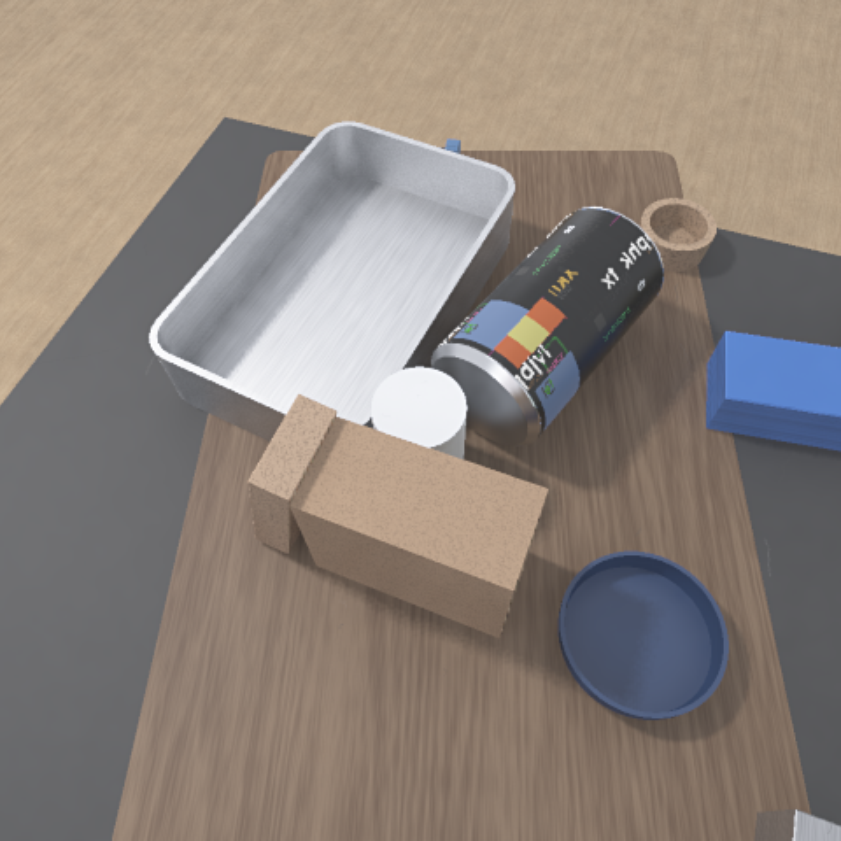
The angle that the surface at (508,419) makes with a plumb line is 0 degrees.
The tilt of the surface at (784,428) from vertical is 0 degrees.
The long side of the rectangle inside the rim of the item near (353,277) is 193 millimeters.
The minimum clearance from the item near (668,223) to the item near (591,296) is 38 millimeters.
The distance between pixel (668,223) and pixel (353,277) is 199 millimeters.
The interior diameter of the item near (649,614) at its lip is 67 millimeters.
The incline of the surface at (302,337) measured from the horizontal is 0 degrees.
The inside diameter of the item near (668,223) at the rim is 34 millimeters.
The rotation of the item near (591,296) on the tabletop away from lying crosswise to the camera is 51 degrees.
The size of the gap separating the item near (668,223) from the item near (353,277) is 77 millimeters.
